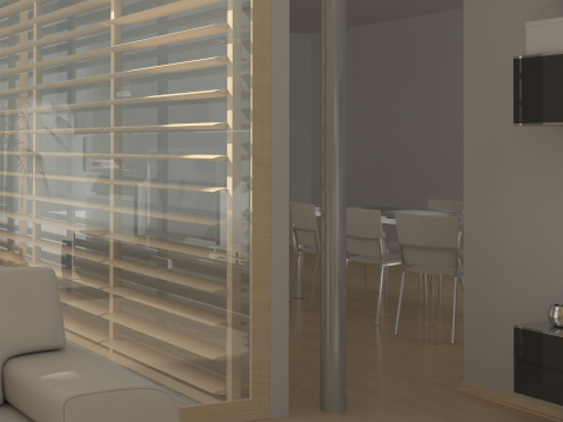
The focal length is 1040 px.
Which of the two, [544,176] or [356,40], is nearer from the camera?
[544,176]

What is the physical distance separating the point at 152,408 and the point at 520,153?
2804mm

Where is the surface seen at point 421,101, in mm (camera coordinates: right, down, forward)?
(1524, -1206, 11628)

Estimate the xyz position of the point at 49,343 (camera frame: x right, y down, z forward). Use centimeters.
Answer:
(-75, 43, 337)

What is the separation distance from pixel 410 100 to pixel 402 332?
4.97m

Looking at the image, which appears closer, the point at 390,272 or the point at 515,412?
the point at 515,412

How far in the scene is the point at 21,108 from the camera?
4.18 metres

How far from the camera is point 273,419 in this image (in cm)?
491

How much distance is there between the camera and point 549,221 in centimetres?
506

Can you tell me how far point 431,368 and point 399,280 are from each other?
3.97m

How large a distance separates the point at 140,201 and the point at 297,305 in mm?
4051

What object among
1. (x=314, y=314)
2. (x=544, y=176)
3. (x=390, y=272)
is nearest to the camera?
(x=544, y=176)

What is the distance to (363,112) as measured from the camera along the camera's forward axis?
12502 millimetres

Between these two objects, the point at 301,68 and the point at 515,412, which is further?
the point at 301,68

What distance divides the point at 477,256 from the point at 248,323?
1.34 m

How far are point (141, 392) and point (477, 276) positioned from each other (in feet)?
9.41

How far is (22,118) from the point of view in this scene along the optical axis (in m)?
4.19

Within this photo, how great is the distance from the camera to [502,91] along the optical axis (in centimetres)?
527

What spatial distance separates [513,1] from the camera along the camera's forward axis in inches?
204

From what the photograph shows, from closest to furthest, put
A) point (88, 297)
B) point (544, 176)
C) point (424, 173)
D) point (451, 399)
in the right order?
point (88, 297) < point (544, 176) < point (451, 399) < point (424, 173)

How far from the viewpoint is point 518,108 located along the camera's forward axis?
4778mm

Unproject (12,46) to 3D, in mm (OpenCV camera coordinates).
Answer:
(-1098, -671, 4145)

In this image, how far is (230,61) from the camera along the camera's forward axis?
15.4ft
